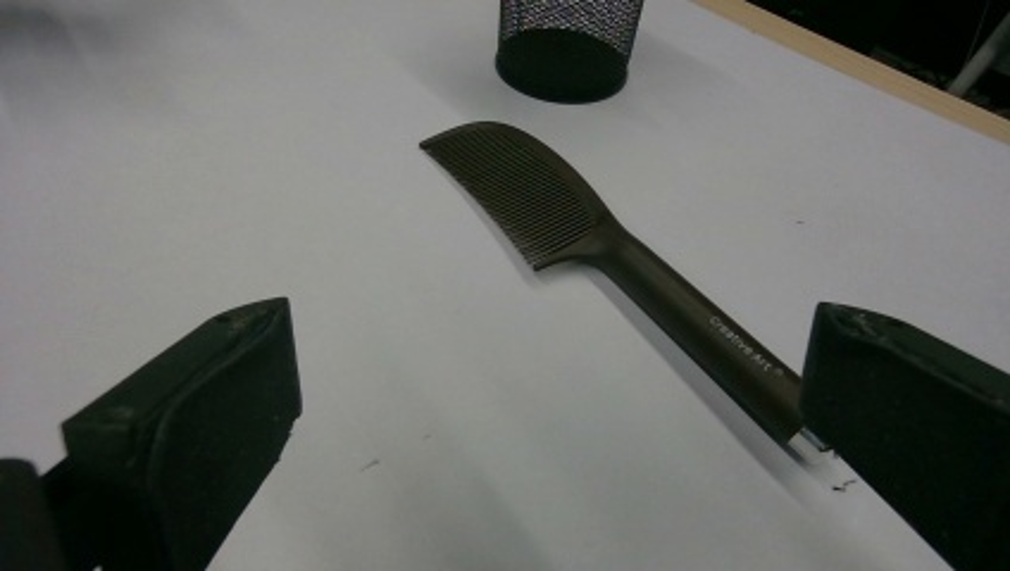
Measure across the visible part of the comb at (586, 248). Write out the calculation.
Actual size ≈ 21.6 cm
Endpoints: (456, 128), (811, 456)
Size in pixels = √((811 − 456)² + (456 − 128)²) = 483 px
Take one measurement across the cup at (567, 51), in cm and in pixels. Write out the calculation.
Actual size ≈ 7.5 cm
Endpoints: (499, 51), (630, 51)
Size in pixels = 630 − 499 = 131 px
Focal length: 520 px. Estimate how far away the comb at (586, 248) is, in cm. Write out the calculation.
Depth = focal length × actual size / size in pixels = 520 × 21.6 / 483 = 23.3 cm
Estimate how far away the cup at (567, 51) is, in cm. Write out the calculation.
Depth = focal length × actual size / size in pixels = 520 × 7.5 / 131 = 29.8 cm
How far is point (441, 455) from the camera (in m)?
0.167
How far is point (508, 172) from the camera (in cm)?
25.1
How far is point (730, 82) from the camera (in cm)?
33.1
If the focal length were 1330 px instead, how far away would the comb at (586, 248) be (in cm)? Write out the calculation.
Depth = focal length × actual size / size in pixels = 1330 × 21.6 / 483 = 59.5 cm
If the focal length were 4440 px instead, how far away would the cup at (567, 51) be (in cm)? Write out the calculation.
Depth = focal length × actual size / size in pixels = 4440 × 7.5 / 131 = 254.2 cm
